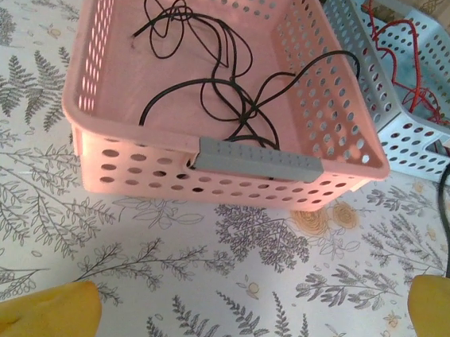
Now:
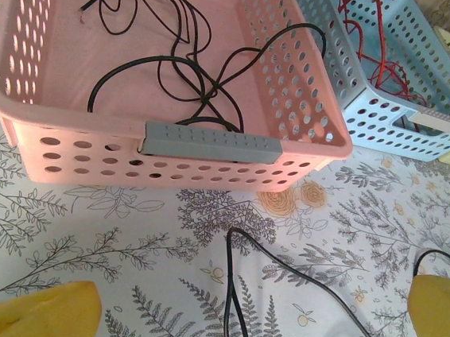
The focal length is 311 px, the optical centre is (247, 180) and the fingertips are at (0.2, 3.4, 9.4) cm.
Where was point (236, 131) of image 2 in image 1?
[278, 150]
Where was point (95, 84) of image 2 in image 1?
[147, 103]
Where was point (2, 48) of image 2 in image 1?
[79, 69]
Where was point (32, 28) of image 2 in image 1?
[96, 52]
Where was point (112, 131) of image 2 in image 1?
[169, 145]
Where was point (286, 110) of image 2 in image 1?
[321, 131]
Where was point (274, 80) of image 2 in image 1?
[309, 103]
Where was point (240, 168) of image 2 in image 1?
[279, 185]
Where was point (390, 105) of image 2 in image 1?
[424, 130]
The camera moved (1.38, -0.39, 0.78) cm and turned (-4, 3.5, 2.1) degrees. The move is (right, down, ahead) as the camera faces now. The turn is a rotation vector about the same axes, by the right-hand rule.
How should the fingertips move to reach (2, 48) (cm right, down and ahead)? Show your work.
Same point in image 1: (79, 69)
Lens distortion: small
Corrected for the turn = (79, 69) rotated by (4, -3.5, -2.1) degrees = (44, 46)
Parallax in x = 44 - 2 = 42 px
Pixels from centre = 44 - 247 = -203 px
Depth = (focal length × move right - pixels from centre × move ahead) / parallax = (311 × 1.38 - (-203) × 0.78) / 42 = (429.18 - (-158.34)) / 42 = 587.52 / 42 = 14.0 cm
Right of the camera ≈ -11.2 cm
Down from the camera ≈ -6.0 cm
From the fingertips = (right, down, depth) - fingertips = (-11.2, -6.0, 14.0) - (0.2, 3.4, 9.4) = (-11.4, -9.4, 4.6) cm
Would closing now pinch that exact spot? no
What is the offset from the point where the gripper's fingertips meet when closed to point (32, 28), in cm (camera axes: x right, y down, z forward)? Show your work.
Same point in image 1: (96, 52)
Lens distortion: small
Corrected for the turn = (96, 52) rotated by (4, -3.5, -2.1) degrees = (61, 27)
Parallax in x = 61 - 32 = 29 px
Pixels from centre = 61 - 247 = -186 px
Depth = (focal length × move right - pixels from centre × move ahead) / parallax = (311 × 1.38 - (-186) × 0.78) / 29 = (429.18 - (-145.08)) / 29 = 574.26 / 29 = 19.8 cm
Right of the camera ≈ -13.9 cm
Down from the camera ≈ -9.9 cm
From the fingertips = (right, down, depth) - fingertips = (-13.9, -9.9, 19.8) - (0.2, 3.4, 9.4) = (-14.1, -13.3, 10.4) cm
Would closing now pinch that exact spot? no
